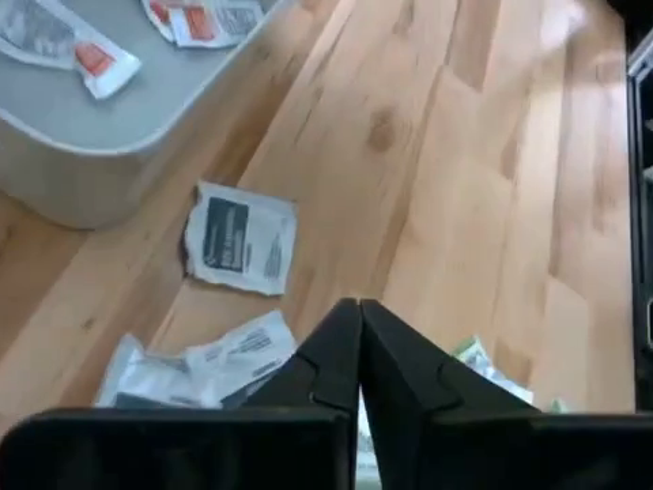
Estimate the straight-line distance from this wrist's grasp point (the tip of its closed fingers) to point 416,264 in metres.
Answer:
0.16

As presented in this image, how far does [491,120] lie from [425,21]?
96 mm

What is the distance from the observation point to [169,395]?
0.17 metres

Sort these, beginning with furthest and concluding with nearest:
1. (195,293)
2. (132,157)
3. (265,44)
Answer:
(265,44)
(195,293)
(132,157)

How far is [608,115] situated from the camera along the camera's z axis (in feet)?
1.48

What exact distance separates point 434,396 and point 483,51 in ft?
1.27

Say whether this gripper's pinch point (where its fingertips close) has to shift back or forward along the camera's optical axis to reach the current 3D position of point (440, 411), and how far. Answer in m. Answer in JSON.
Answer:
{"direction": "back", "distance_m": 0.052}

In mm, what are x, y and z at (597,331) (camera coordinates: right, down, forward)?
(199, 63, 325)

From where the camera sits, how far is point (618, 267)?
1.199 feet

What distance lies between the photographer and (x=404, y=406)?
0.221ft

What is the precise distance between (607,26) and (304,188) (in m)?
0.50

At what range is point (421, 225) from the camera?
27.7 cm

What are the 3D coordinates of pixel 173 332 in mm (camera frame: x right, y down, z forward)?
(-66, 38, 187)

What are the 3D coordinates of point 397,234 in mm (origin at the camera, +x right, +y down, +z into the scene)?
(43, -6, 265)

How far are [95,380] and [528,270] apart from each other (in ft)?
0.90

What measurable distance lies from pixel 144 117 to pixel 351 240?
0.12m

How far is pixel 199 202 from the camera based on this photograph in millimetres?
210

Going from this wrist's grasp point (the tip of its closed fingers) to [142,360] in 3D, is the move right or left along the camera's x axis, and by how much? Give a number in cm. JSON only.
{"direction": "left", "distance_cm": 8.2}

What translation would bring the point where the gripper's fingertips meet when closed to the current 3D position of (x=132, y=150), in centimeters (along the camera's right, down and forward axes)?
(-6.1, -4.6, 1.0)

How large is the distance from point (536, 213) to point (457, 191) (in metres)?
0.08

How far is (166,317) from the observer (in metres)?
0.19

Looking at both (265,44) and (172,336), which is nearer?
(172,336)

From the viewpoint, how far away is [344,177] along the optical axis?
0.26 m

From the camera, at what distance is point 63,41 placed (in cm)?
19.8

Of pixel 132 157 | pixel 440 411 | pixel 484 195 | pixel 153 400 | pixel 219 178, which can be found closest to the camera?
pixel 440 411

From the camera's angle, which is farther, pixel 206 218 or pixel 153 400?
pixel 206 218

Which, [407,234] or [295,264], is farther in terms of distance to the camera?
[407,234]
